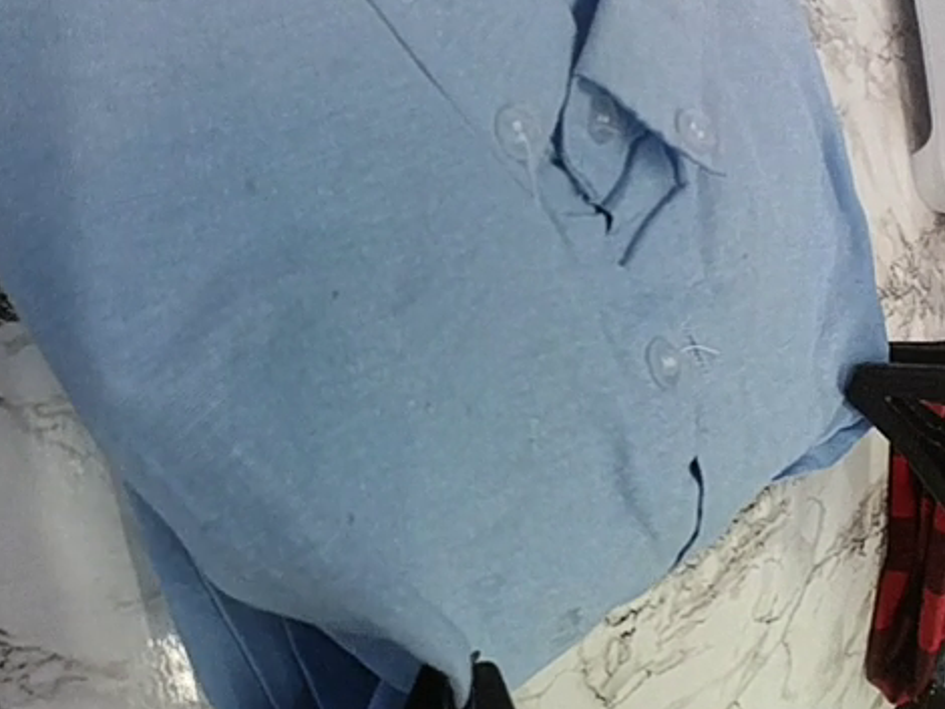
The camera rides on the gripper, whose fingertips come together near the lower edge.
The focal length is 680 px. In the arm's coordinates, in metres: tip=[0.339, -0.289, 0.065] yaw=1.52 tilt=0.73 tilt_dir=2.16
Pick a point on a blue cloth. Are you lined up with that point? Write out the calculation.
Blue cloth: at (409, 183)
Going straight down, the gripper lands at: (384, 637)
Offset right in the image ~ 0.010 m
Offset up in the image ~ 0.081 m
Image right, in the arm's axes = (cos(yaw), sin(yaw)) = (cos(1.52), sin(1.52)) = (0.051, 0.999)
Image up, in the arm's axes = (-sin(yaw), cos(yaw)) = (-0.999, 0.051)
Move = offset right * image right + offset up * image up = 0.010 * (0.051, 0.999) + 0.081 * (-0.999, 0.051) = (-0.080, 0.014) m
Target = tip + move = (0.339, -0.289) + (-0.080, 0.014) = (0.259, -0.275) m
Distance to move = sqrt((-0.080)**2 + 0.014**2) = 0.081 m
Lined up (within 0.02 m)? 0.081 >= 0.02, so no
